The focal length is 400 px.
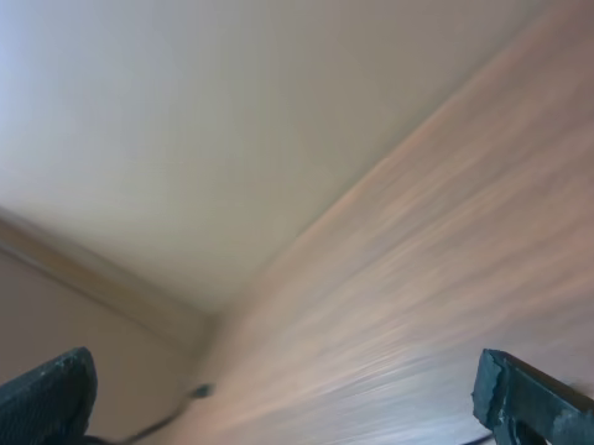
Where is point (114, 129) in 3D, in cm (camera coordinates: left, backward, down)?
(34.9, -75.9, -17.8)

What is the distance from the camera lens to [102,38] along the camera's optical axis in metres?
0.64

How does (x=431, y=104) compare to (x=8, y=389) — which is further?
(x=431, y=104)

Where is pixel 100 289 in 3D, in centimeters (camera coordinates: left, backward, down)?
(51.1, -103.7, 17.6)

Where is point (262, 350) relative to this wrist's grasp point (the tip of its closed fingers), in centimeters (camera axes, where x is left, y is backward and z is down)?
(5.5, -56.7, 17.7)

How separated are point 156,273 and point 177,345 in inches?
7.82

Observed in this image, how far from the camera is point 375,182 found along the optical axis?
0.63m

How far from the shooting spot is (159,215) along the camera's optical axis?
0.90 m

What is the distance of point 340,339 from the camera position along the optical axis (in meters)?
0.47

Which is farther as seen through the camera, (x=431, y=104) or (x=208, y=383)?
(x=208, y=383)

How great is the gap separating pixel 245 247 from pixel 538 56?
2.161ft

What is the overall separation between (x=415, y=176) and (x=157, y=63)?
444 millimetres

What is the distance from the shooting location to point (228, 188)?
803 millimetres

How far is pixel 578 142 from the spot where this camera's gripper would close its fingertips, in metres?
0.33

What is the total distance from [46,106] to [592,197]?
859mm

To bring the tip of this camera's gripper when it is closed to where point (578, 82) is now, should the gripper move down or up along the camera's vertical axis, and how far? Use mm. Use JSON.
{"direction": "up", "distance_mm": 159}

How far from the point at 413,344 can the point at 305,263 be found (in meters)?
0.37

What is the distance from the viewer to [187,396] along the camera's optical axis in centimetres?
91.8

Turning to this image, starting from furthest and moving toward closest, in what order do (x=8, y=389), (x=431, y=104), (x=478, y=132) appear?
(x=431, y=104), (x=478, y=132), (x=8, y=389)

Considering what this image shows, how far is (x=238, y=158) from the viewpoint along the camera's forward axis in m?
0.74

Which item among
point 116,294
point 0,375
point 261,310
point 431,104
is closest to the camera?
point 431,104

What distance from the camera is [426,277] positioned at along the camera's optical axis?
1.286 ft

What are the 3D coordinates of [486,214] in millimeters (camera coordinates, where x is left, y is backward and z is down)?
(-172, -364, -7)

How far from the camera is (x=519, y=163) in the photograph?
1.193 ft

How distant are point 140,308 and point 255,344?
49.5cm

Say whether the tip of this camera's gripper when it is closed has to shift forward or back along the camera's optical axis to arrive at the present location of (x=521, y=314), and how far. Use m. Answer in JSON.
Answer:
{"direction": "forward", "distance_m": 0.183}

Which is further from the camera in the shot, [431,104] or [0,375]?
[0,375]
